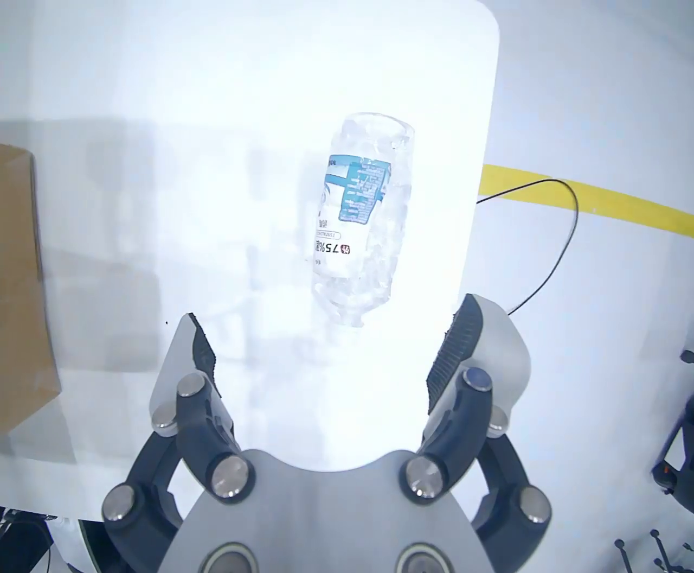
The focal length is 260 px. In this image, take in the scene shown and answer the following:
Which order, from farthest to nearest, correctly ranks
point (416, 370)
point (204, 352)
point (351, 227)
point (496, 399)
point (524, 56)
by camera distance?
point (524, 56)
point (416, 370)
point (351, 227)
point (204, 352)
point (496, 399)

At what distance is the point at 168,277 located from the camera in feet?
0.787

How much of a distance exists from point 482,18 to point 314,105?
185 millimetres

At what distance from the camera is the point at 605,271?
3.290 feet

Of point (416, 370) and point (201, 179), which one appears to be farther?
point (416, 370)

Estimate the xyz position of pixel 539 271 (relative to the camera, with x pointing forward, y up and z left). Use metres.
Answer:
(0.955, 0.054, -0.740)

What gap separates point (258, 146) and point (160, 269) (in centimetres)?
14.3

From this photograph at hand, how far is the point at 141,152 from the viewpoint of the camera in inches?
8.45

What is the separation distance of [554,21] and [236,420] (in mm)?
1497

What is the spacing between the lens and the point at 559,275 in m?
0.974

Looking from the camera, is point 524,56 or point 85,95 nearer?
point 85,95

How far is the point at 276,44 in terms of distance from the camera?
0.211 metres

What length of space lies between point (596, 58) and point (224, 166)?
4.736 feet

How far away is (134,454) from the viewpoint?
0.275 m

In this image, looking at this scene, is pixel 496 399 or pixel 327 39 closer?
pixel 496 399

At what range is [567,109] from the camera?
87.0 cm

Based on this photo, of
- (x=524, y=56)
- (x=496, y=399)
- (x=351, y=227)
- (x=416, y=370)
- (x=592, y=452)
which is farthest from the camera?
(x=592, y=452)

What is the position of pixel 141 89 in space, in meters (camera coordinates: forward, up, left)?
(0.204, 0.165, 0.167)

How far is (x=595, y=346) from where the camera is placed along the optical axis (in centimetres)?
106.6

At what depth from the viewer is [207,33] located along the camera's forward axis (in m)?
0.202

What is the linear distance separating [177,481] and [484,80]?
53.5cm

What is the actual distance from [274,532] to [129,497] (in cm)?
4.7

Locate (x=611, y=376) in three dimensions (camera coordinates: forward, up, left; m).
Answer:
(1.117, -0.407, -1.226)
